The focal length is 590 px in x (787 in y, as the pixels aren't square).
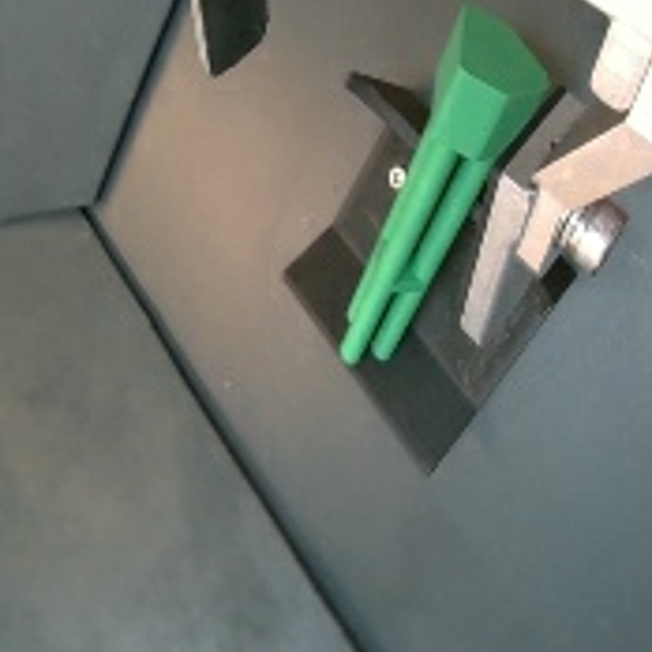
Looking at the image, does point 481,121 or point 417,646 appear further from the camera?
point 417,646

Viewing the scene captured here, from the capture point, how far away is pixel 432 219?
28.9 cm

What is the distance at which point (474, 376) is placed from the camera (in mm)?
328

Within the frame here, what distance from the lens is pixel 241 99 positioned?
0.39m

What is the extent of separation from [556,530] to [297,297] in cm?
17.2

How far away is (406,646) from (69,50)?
0.38 metres

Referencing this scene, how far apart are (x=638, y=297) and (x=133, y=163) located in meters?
0.35

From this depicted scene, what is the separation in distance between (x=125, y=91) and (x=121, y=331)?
0.14m

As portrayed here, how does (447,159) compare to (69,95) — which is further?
(69,95)

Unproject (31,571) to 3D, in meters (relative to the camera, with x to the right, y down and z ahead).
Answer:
(-0.196, 0.122, 0.393)

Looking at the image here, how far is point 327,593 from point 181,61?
0.30 meters

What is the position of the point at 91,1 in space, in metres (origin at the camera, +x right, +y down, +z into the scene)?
(-0.163, -0.169, 0.391)

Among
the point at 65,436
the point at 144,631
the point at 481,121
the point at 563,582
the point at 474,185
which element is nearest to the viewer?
the point at 481,121

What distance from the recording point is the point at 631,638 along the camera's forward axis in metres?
0.31

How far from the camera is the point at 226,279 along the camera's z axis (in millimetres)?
414

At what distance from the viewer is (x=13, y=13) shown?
1.277 feet

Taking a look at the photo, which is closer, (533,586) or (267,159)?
(533,586)

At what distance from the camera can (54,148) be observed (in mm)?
437

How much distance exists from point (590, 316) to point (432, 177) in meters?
0.12

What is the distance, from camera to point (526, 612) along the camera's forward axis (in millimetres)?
340

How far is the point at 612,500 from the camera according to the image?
0.31 m

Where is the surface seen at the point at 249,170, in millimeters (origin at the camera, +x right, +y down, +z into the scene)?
(-52, -80, 392)

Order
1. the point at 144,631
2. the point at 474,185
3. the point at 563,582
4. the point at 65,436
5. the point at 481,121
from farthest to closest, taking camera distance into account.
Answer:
the point at 65,436 > the point at 144,631 > the point at 563,582 > the point at 474,185 > the point at 481,121
